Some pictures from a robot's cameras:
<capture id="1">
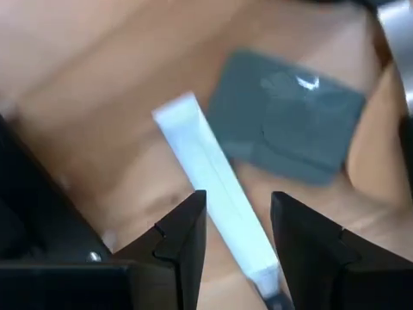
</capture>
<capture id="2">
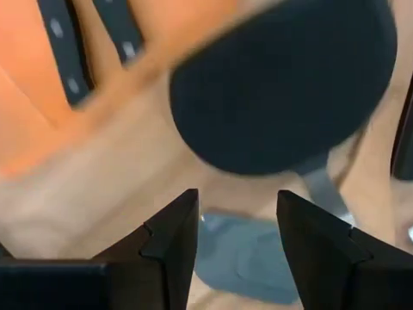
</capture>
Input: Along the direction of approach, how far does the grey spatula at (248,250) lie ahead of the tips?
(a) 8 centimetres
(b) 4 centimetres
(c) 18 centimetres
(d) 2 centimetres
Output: (a)
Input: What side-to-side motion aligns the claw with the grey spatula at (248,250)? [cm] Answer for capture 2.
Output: 2 centimetres right.
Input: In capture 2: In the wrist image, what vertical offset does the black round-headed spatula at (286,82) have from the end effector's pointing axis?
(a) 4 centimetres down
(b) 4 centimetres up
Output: (b)
